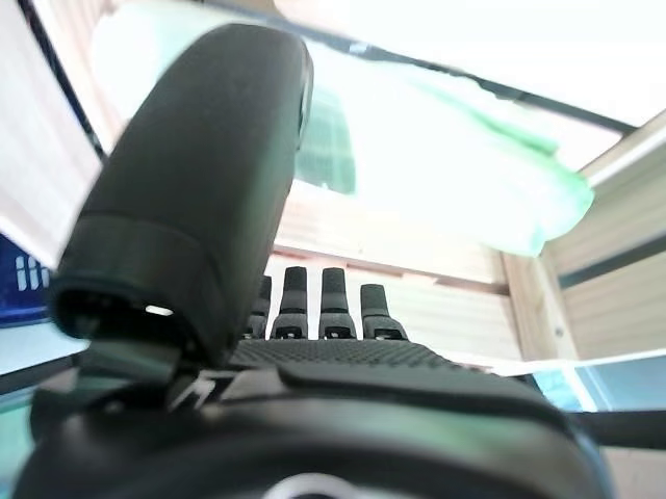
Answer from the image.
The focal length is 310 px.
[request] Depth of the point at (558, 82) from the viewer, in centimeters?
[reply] 18.9
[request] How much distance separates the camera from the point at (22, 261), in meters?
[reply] 0.522
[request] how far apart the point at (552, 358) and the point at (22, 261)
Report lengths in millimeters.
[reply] 726
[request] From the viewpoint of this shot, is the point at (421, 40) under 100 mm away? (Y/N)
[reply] N
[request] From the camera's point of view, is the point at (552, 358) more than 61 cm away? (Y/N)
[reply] N
